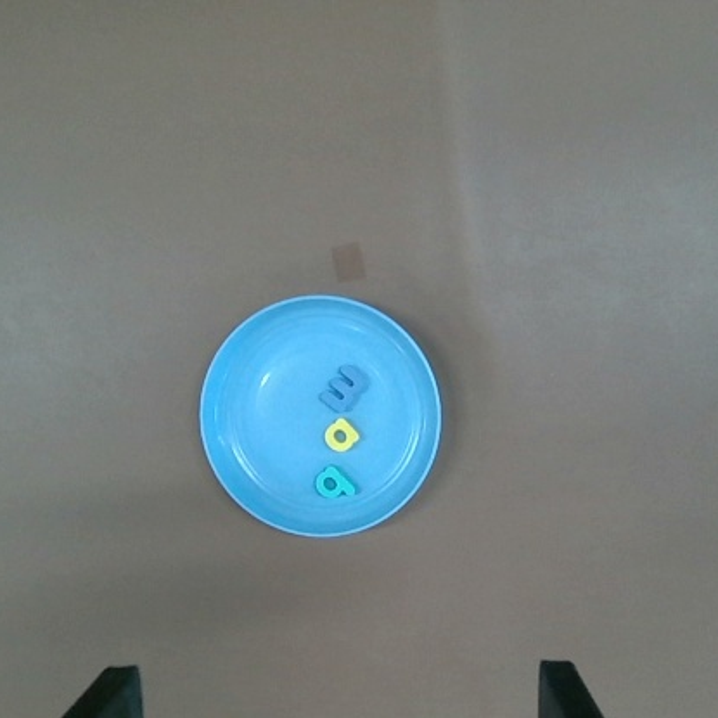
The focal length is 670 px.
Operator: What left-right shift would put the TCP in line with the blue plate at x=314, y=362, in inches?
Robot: 2.0 in left or so.
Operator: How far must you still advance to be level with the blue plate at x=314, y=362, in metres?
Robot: 0.410 m along the approach axis.
